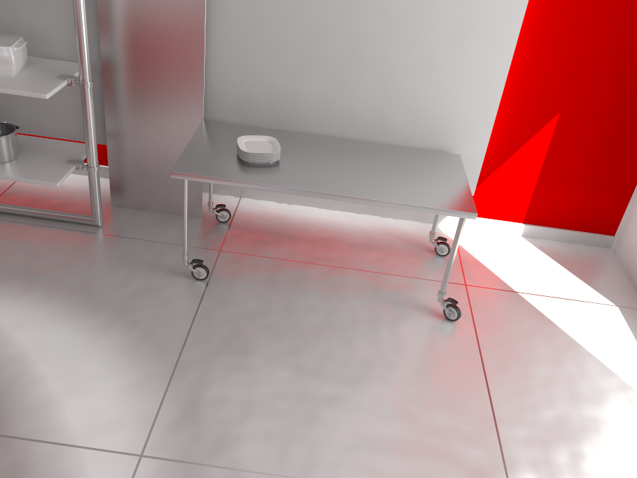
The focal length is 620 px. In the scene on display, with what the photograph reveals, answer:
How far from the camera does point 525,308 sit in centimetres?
361

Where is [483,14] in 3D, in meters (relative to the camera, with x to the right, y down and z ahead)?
(0.88, -1.20, 3.30)

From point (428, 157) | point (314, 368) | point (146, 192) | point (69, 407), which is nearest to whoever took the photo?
point (69, 407)

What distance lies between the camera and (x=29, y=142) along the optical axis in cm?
375

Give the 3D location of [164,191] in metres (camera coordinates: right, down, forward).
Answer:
(-0.98, -0.31, 3.94)

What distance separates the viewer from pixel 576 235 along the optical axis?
14.1 ft

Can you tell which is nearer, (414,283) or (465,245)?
(414,283)

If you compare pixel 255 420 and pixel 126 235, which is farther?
pixel 126 235

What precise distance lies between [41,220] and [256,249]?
1.34 metres

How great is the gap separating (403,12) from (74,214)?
2282mm

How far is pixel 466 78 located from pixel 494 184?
3.04 ft

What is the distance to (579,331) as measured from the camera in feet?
11.5

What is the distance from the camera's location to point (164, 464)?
8.07 feet

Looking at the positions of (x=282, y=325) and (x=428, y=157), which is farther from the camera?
(x=428, y=157)

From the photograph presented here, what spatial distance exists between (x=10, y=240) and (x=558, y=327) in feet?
10.5

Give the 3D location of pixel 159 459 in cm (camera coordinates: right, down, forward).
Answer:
(-64, 88, 247)

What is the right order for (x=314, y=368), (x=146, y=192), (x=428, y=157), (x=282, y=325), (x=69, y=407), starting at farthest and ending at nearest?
(x=146, y=192), (x=428, y=157), (x=282, y=325), (x=314, y=368), (x=69, y=407)

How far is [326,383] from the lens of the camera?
2.93 meters

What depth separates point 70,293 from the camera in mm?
3253

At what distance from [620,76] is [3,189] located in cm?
396

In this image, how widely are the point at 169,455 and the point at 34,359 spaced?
84cm

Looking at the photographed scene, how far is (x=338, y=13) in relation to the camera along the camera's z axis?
11.0ft

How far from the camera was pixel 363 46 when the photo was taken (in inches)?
135
